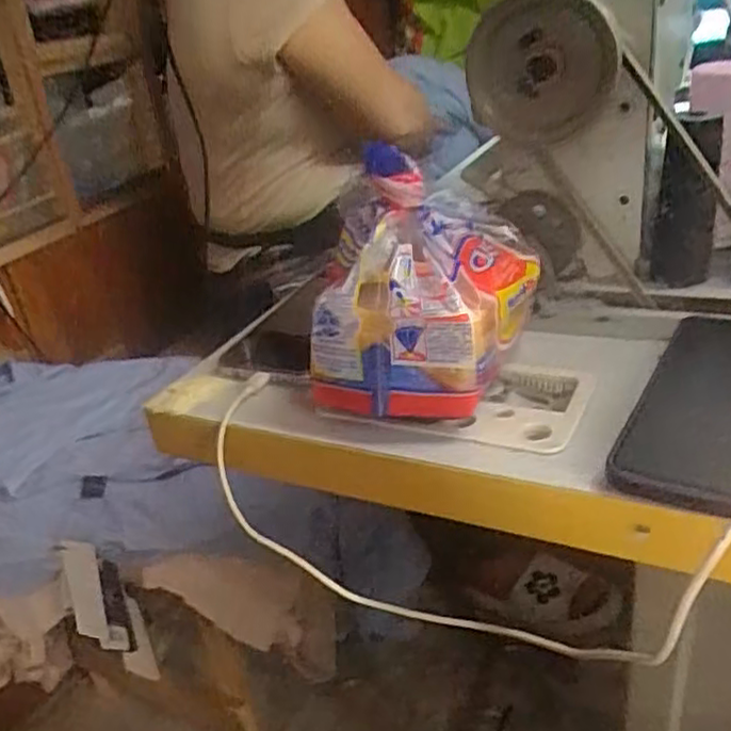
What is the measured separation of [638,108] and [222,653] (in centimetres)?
76.6

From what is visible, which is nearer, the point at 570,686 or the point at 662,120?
the point at 662,120

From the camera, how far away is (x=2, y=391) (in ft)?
3.02

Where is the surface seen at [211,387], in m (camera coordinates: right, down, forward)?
(-0.102, 0.014, 0.482)

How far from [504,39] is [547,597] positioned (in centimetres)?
81.1

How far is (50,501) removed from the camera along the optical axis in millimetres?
764

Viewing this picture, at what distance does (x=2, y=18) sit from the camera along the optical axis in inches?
34.54

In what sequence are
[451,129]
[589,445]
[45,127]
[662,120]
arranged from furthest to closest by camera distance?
[451,129]
[45,127]
[662,120]
[589,445]

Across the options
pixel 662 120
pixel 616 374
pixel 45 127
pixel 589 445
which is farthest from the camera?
pixel 45 127

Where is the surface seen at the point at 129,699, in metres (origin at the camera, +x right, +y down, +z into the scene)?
(-0.343, 0.485, 1.061)

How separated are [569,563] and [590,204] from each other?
0.65m

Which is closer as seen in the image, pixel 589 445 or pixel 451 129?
pixel 589 445

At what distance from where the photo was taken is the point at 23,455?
2.651 feet

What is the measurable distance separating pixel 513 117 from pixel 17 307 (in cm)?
74.8

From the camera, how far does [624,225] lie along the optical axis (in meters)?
0.53

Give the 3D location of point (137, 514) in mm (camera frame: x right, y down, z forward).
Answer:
(-235, 154, 754)

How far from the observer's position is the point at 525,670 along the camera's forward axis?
105.6 cm

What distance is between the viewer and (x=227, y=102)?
79.0cm

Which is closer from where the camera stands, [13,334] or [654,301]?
[654,301]

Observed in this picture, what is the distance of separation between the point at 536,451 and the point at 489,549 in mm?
735

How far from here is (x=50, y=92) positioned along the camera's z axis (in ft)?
3.48

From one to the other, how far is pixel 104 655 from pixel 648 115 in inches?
39.30

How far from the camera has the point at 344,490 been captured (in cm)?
42.0
